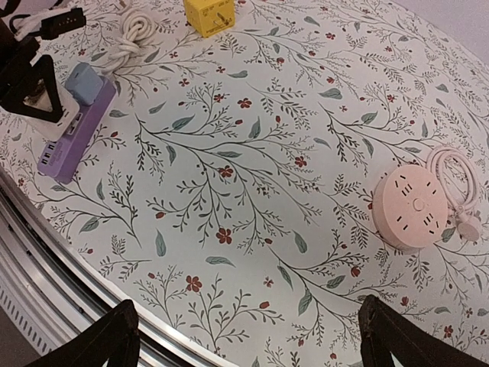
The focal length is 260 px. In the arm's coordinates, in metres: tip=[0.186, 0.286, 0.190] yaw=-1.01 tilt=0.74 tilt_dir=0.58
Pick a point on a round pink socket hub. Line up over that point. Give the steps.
Round pink socket hub: at (409, 206)
Where the gripper would land: (251, 283)
Gap right in the picture ~ 0.184 m
Gap up in the picture ~ 0.070 m
Picture right, in the arm's axes = (cos(yaw), sin(yaw)) = (cos(-1.01), sin(-1.01)) = (0.532, -0.847)
Picture up, in the arm's axes = (-sin(yaw), cos(yaw)) = (0.847, 0.532)
Move = gap right * picture right + gap up * picture up = 0.184 * (0.532, -0.847) + 0.070 * (0.847, 0.532) = (0.157, -0.119) m
New position = tip + move = (0.186, 0.286) + (0.157, -0.119) = (0.343, 0.167) m
Length of the move = sqrt(0.157**2 + (-0.119)**2) = 0.197 m
Lined up before moving (within 0.02 m)? 0.197 >= 0.02, so no
